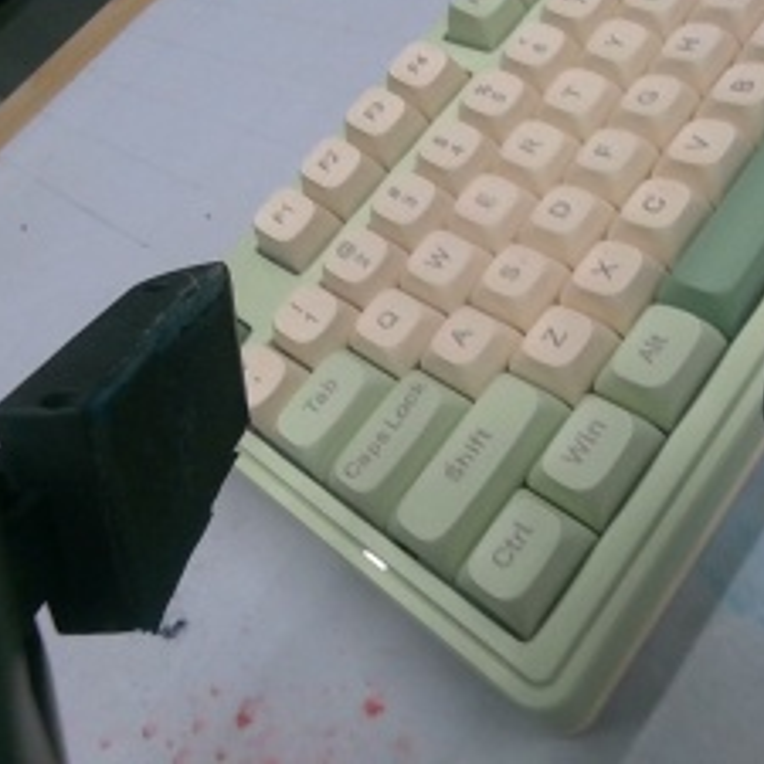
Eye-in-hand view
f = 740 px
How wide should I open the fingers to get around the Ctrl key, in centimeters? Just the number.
1.6

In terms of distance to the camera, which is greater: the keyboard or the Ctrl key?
keyboard

